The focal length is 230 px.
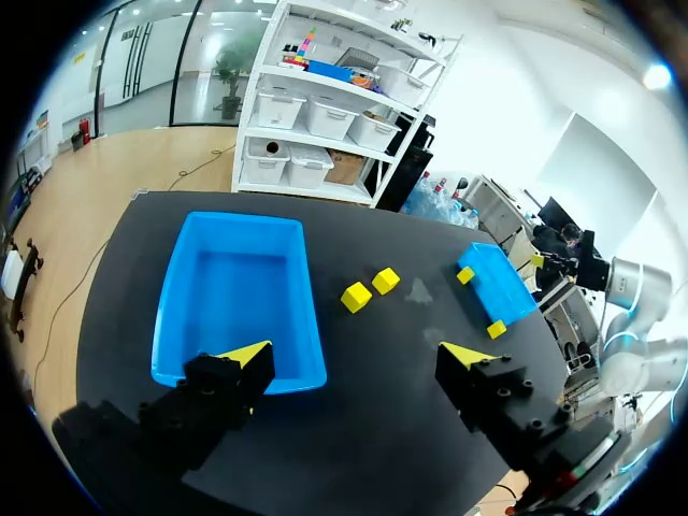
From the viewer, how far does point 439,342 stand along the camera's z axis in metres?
0.365

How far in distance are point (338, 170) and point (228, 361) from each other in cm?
178.3

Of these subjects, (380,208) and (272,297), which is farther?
(380,208)

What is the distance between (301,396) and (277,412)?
3.6 cm

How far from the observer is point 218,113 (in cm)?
205.0

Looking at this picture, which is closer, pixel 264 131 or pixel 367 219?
pixel 367 219

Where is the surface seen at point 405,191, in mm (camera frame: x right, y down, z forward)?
(478, -662, 2000)

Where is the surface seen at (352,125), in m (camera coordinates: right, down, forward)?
(-0.018, -1.017, 1.452)

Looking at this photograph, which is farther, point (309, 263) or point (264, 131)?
point (264, 131)

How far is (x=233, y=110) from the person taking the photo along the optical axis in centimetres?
207.4

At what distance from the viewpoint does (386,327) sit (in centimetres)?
34.6

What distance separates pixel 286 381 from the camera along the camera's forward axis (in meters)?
0.174

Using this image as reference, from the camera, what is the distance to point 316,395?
0.236 metres

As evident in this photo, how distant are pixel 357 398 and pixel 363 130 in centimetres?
153.2

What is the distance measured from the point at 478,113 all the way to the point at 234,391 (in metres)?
2.654

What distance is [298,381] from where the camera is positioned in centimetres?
17.8

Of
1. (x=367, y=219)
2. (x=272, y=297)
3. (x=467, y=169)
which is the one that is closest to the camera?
(x=272, y=297)

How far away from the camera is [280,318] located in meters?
0.283

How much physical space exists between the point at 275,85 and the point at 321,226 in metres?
1.598

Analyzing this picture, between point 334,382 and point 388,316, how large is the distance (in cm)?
14.7

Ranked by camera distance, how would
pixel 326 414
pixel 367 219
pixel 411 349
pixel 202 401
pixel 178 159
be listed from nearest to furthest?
pixel 202 401
pixel 326 414
pixel 411 349
pixel 367 219
pixel 178 159

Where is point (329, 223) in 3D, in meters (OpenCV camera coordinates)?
(-0.052, -0.083, 0.463)

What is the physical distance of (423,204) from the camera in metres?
1.946
